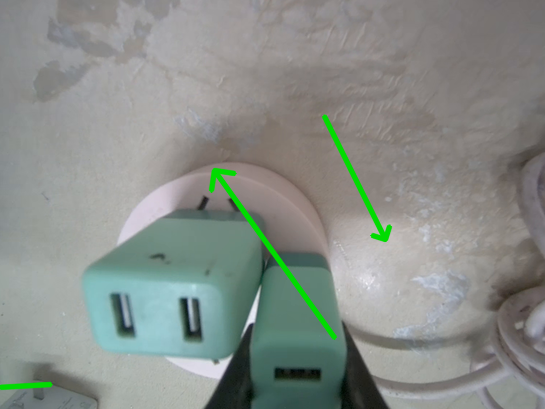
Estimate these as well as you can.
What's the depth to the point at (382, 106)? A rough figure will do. 113 mm
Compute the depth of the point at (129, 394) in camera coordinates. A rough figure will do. 196 mm
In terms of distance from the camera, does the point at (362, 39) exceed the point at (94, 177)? no
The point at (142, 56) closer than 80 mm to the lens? no
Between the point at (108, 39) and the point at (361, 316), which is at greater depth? the point at (361, 316)
